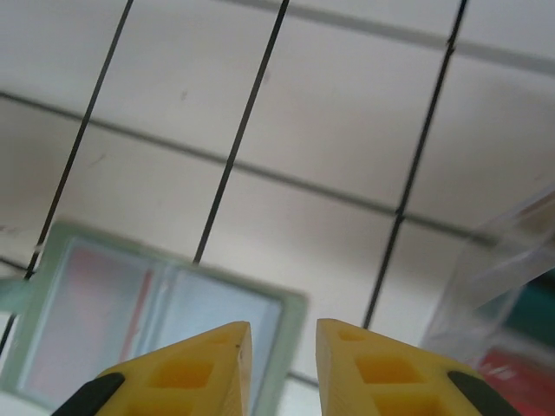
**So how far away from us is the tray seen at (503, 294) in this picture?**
138 millimetres

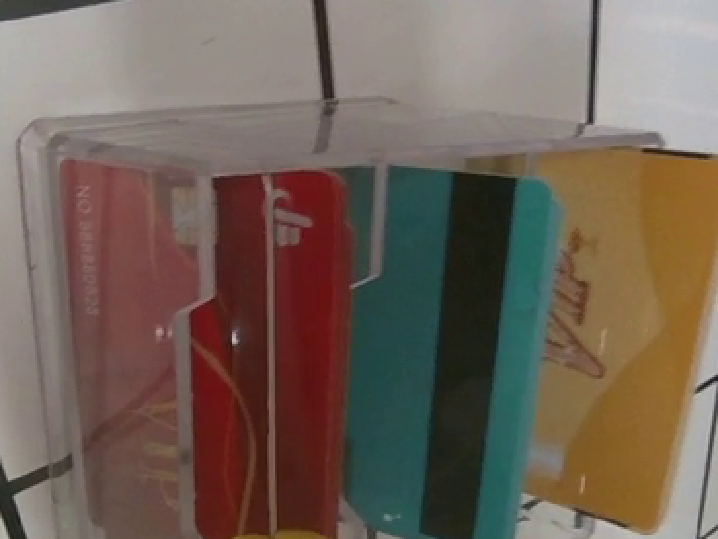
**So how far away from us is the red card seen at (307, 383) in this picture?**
145 millimetres

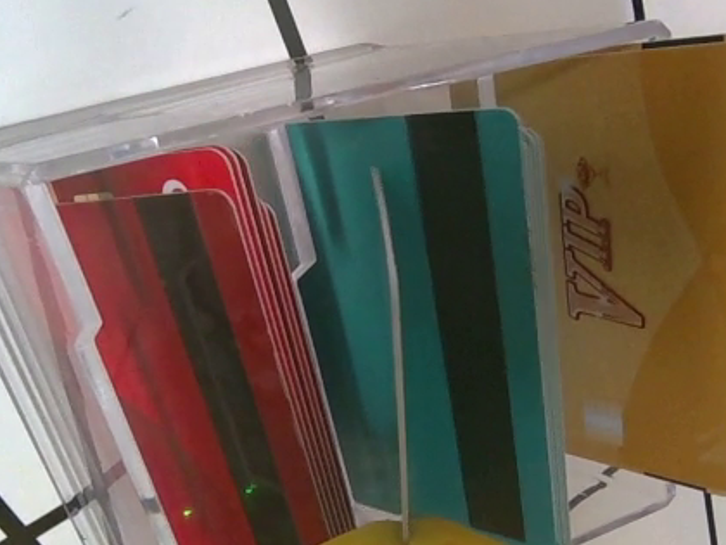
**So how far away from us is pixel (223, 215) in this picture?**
101 millimetres

